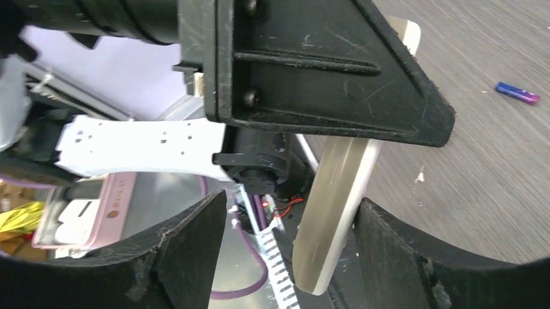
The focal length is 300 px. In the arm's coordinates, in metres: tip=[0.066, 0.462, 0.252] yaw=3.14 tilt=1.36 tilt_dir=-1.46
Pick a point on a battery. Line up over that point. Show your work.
Battery: at (507, 90)
Going straight down, the gripper lands at: (388, 265)
Offset right in the image ≈ 0.159 m
Offset up in the image ≈ 0.178 m
Image right, in the arm's axes = (cos(yaw), sin(yaw)) = (cos(3.14), sin(3.14)) = (-1.000, 0.002)
Image up, in the arm's axes = (-sin(yaw), cos(yaw)) = (-0.002, -1.000)
Move = offset right * image right + offset up * image up = 0.159 * (-1.000, 0.002) + 0.178 * (-0.002, -1.000) = (-0.159, -0.178) m
New position = tip + move = (0.066, 0.462) + (-0.159, -0.178) = (-0.093, 0.284) m
Distance to move = sqrt((-0.159)^2 + (-0.178)^2) = 0.239 m
Already lined up (within 0.02 m)? 0.239 >= 0.02, so no
